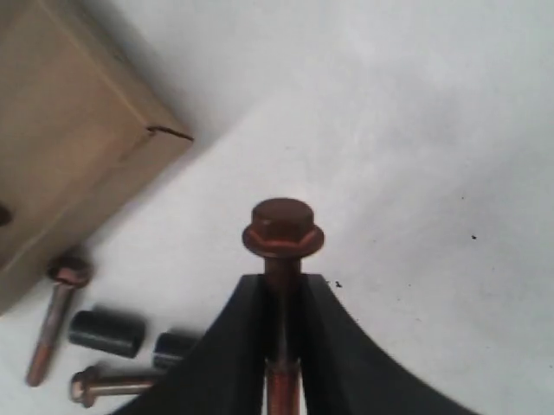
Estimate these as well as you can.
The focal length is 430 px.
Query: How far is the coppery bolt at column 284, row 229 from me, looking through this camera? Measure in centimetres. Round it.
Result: 10 cm from the camera.
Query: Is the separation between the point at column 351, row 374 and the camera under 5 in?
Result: Yes
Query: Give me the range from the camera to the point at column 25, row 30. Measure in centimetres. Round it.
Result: About 22 cm from the camera.
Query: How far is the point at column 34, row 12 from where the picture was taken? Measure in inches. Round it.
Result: I'd estimate 9 in.
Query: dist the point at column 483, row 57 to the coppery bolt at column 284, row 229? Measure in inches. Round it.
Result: ~6 in
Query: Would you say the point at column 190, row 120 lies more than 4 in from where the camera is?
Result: Yes
